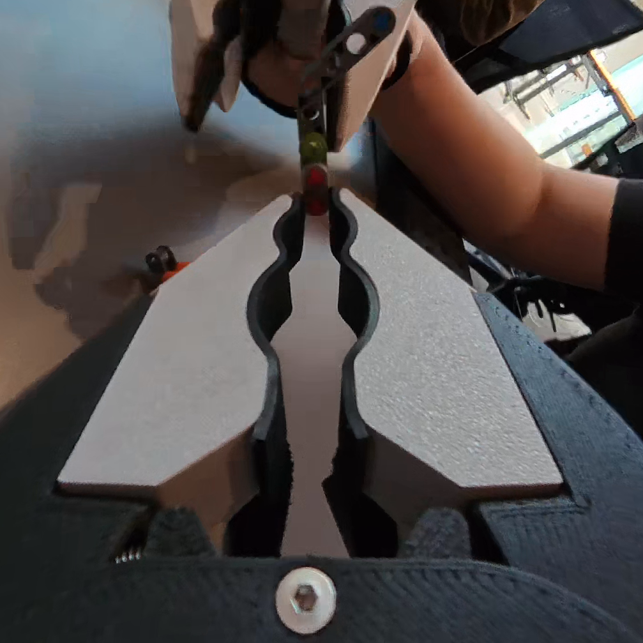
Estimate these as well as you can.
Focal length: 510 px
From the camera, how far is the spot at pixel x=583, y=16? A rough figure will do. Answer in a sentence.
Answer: From the viewpoint of this photo, the spot at pixel x=583, y=16 is 43 inches away.
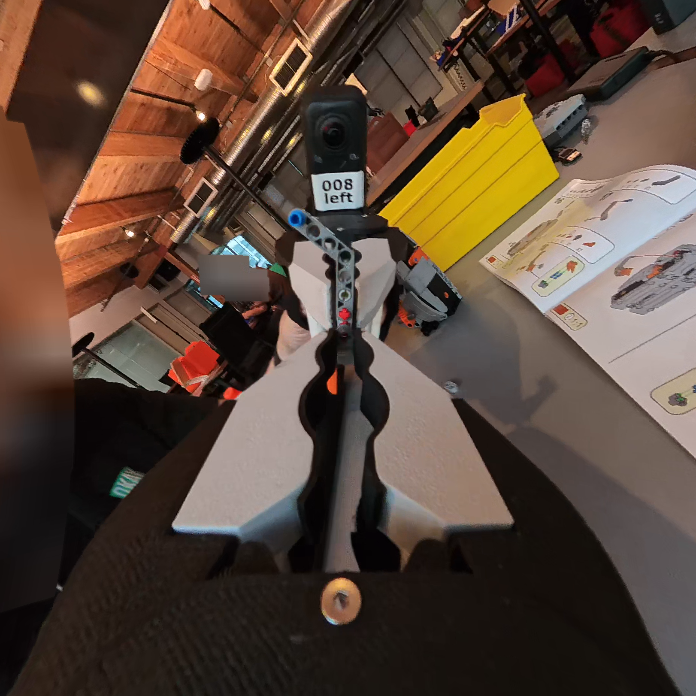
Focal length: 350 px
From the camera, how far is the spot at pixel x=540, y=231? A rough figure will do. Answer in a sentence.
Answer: From the viewpoint of this photo, the spot at pixel x=540, y=231 is 14 inches away.
